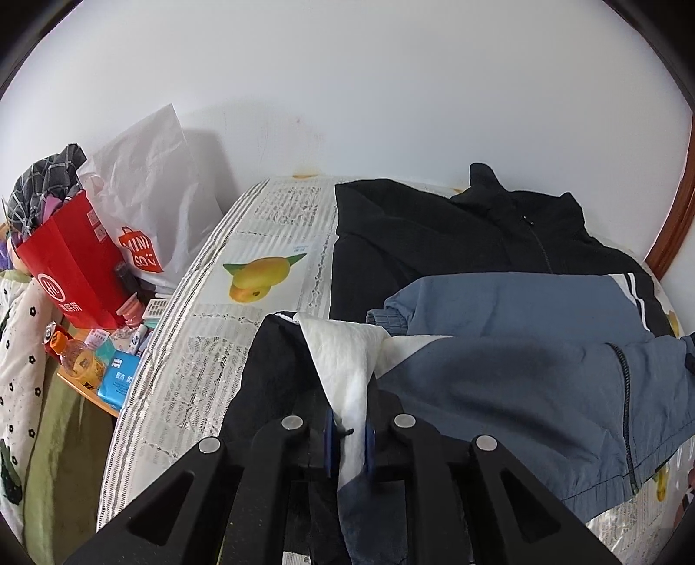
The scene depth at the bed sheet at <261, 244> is two hundred seventy-two millimetres.
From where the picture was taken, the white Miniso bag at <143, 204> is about two hundred ninety-four millimetres away.
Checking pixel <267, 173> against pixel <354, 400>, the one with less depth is pixel <354, 400>.
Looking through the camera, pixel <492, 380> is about one hundred thirty-two millimetres away.
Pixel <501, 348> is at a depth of one hundred thirty-eight millimetres.
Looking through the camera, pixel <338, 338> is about one hundred nine millimetres away.
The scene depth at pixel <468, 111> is two hundred seventy-five millimetres.
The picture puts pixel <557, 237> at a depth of two hundred ninety-one millimetres.
